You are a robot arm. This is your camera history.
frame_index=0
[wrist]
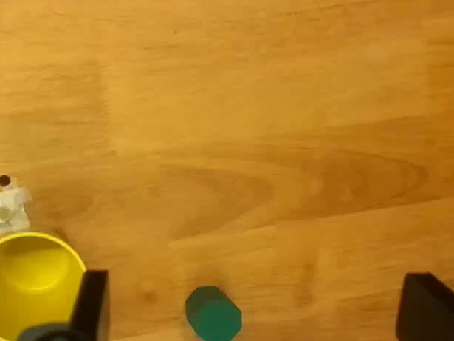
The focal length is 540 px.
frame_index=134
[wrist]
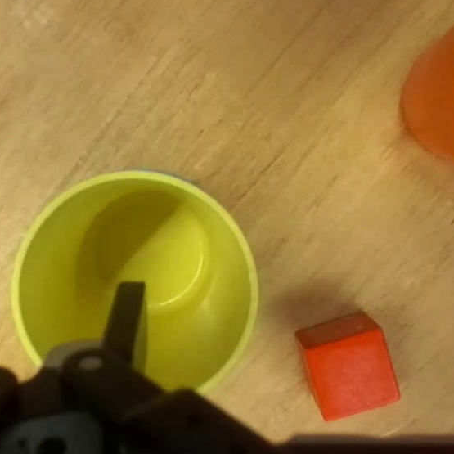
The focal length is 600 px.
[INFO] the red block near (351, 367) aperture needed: 3.7 centimetres
